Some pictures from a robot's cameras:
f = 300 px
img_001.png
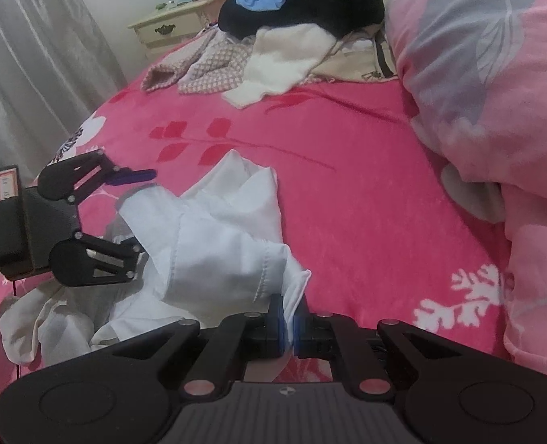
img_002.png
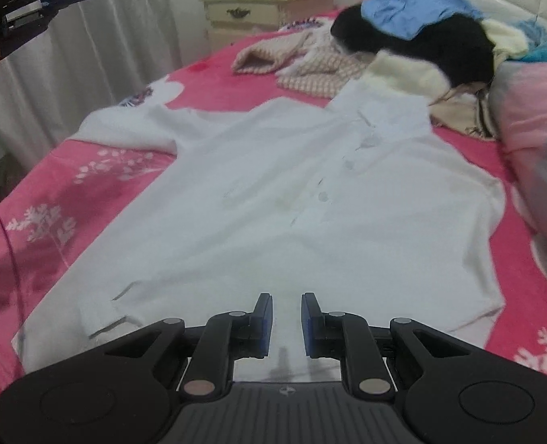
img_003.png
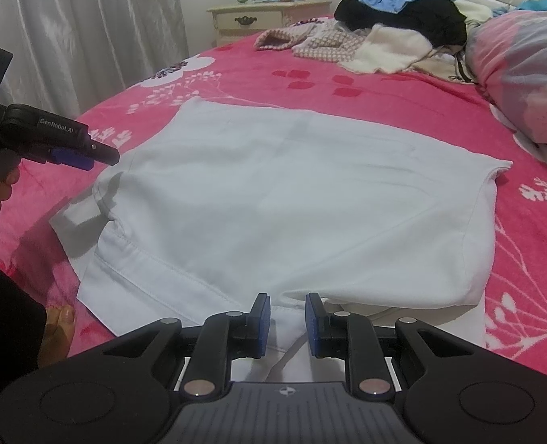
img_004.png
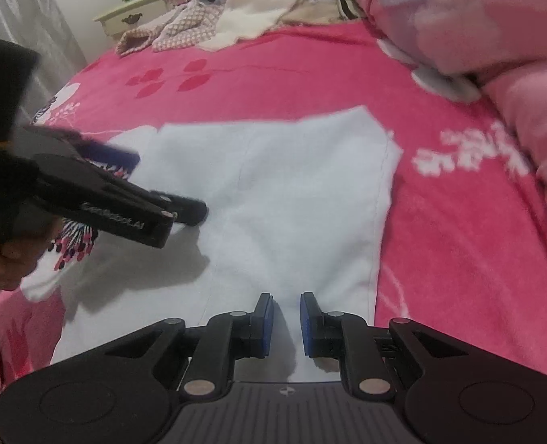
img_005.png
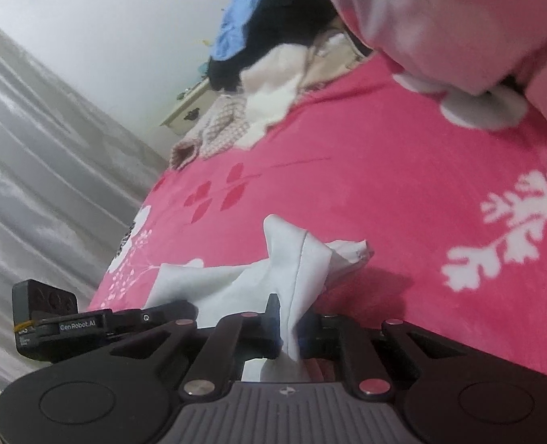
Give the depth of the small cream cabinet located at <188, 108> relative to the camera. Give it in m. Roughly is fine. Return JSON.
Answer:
{"answer_m": 1.40}
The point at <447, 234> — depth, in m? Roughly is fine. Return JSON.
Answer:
{"answer_m": 0.16}
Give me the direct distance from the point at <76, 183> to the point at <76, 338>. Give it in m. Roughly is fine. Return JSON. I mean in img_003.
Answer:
{"answer_m": 0.24}
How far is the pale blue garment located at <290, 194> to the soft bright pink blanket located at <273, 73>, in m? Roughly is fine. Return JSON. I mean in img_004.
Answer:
{"answer_m": 0.23}
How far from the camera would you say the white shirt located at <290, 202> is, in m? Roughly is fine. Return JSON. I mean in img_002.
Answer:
{"answer_m": 0.34}
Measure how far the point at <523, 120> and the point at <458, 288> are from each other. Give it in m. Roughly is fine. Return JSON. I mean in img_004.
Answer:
{"answer_m": 0.14}
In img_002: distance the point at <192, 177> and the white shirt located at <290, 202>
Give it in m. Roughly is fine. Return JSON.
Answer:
{"answer_m": 0.13}
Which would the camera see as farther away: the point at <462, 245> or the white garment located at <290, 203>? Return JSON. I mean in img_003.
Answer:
{"answer": "white garment located at <290, 203>"}
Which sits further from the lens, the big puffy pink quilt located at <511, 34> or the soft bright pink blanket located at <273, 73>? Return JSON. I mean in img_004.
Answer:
{"answer": "soft bright pink blanket"}
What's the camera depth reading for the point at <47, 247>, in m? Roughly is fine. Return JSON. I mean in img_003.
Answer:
{"answer_m": 0.28}
